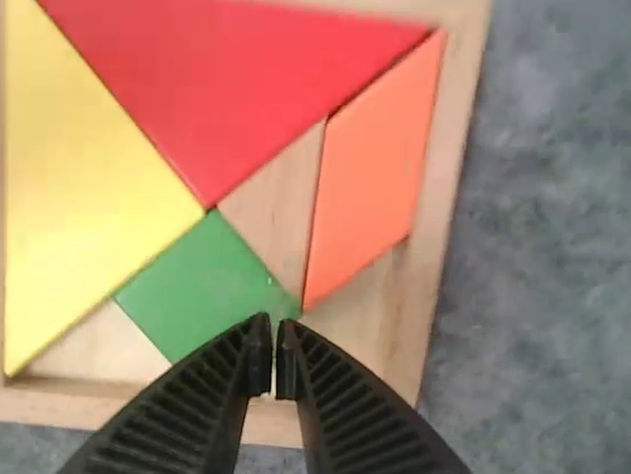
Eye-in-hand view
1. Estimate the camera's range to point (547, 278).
148 millimetres
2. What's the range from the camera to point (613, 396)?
156 millimetres
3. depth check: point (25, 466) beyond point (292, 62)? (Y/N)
Y
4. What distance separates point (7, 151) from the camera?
126 millimetres
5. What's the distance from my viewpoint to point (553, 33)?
136 millimetres
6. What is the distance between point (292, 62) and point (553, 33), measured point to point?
68 millimetres
